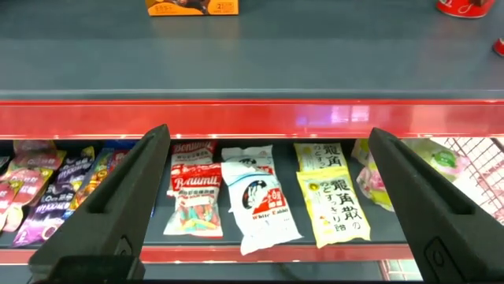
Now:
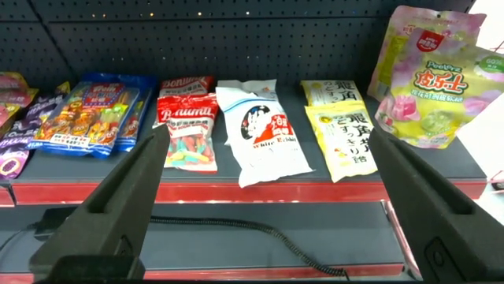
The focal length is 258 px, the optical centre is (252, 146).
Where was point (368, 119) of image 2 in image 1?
[349, 186]
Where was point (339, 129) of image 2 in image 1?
[324, 198]
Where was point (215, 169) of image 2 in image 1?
[221, 234]
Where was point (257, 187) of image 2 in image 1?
[256, 253]
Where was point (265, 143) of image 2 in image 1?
[262, 215]
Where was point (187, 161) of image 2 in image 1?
[198, 227]
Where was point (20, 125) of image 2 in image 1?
[53, 188]
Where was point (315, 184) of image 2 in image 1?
[305, 247]
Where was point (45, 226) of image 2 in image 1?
hidden
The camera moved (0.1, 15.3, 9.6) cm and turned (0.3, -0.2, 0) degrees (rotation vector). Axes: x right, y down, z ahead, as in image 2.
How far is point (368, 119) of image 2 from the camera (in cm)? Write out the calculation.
Match in image 1: (349, 186)
Lens distortion: small
Corrected for the turn = (349, 186) rotated by (-0.3, 0.2, 0) degrees = (350, 187)
Parallax in y = 187 - 119 = 68 px
Pixels from centre = 187 - 146 = 41 px
Depth = (focal length * move down - pixels from centre * move ahead) / parallax = (258 * 15.3 - 41 * 9.6) / 68 = (3947.4 - 393.6) / 68 = 3553.8 / 68 = 52.3 cm
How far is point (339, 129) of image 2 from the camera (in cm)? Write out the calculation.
Match in image 1: (324, 198)
Lens distortion: small
Corrected for the turn = (324, 198) rotated by (-0.3, 0.2, 0) degrees = (325, 199)
Parallax in y = 199 - 129 = 70 px
Pixels from centre = 199 - 146 = 53 px
Depth = (focal length * move down - pixels from centre * move ahead) / parallax = (258 * 15.3 - 53 * 9.6) / 70 = (3947.4 - 508.8) / 70 = 3438.6 / 70 = 49.1 cm
